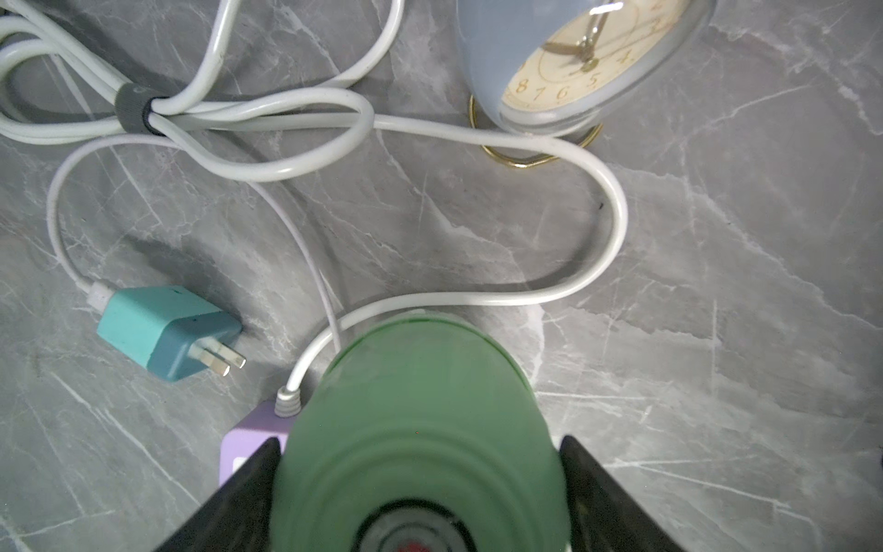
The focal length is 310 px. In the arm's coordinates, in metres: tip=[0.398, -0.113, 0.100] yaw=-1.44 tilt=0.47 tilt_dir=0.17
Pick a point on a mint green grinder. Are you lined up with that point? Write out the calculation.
Mint green grinder: at (421, 464)
Going straight down, the gripper lands at: (427, 452)
Offset right in the image ~ 0.000 m
Offset up in the image ~ 0.014 m, after correcting for the viewing angle (in raw pixels, the point is below the landing spot)
Image right, in the arm's axes = (cos(yaw), sin(yaw)) = (cos(-1.44), sin(-1.44)) = (0.130, -0.991)
Image up, in the arm's axes = (-sin(yaw), cos(yaw)) = (0.991, 0.130)
Move = offset right * image right + offset up * image up = 0.000 * (0.130, -0.991) + 0.014 * (0.991, 0.130) = (0.014, 0.002) m
Target = tip + move = (0.398, -0.113) + (0.014, 0.002) = (0.412, -0.111) m
Distance to move = sqrt(0.014**2 + 0.002**2) = 0.014 m
Lined up (within 0.02 m)? 0.014 < 0.02, so yes
